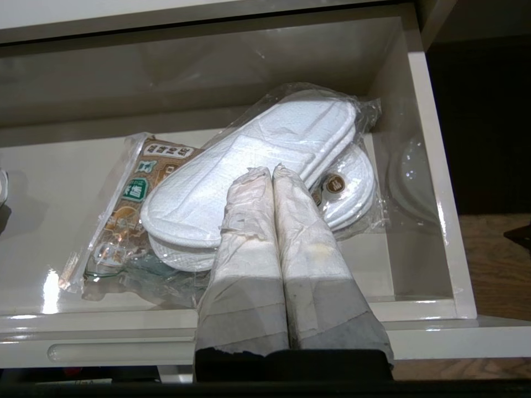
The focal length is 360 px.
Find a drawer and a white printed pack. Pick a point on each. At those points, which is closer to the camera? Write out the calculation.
Drawer: at (37, 103), depth ≈ 46.4 cm
White printed pack: at (301, 133), depth ≈ 35.9 cm
Compare the depths: 35.9 < 46.4
Closer to the camera: white printed pack
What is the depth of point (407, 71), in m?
0.32
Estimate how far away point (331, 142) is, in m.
0.36
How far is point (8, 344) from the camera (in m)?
0.25
